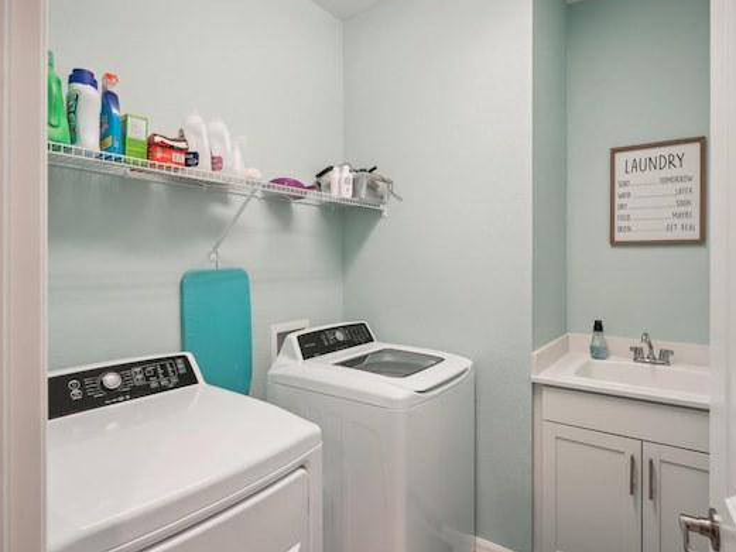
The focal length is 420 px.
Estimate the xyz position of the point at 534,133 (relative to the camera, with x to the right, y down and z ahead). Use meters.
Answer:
(0.77, -0.66, 1.90)

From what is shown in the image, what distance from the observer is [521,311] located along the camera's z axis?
1921 mm

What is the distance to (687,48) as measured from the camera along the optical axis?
6.77 feet

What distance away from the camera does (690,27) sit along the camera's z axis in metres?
2.05

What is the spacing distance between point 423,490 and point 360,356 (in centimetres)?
67

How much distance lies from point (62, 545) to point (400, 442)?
0.99 metres

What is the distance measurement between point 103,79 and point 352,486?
163 centimetres

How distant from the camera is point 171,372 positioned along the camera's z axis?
1534 millimetres

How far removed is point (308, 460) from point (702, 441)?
4.85 feet

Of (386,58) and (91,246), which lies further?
(386,58)

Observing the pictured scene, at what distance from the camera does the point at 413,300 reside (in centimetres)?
227

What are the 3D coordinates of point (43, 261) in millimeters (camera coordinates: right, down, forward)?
(-311, -14, 412)

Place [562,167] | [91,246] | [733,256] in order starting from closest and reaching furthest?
[733,256] < [91,246] < [562,167]

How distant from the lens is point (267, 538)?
3.40 ft

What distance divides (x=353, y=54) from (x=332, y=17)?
9.5 inches

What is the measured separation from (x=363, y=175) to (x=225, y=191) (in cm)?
72

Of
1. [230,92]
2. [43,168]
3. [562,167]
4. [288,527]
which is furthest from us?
[562,167]

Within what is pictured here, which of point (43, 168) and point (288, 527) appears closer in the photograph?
point (43, 168)

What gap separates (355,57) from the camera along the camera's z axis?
2494 mm

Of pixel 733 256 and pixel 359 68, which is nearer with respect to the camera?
pixel 733 256

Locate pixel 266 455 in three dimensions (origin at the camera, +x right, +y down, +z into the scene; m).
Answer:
(-0.25, 0.44, 1.04)

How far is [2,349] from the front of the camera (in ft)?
1.24

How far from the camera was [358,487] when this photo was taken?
1.58 m
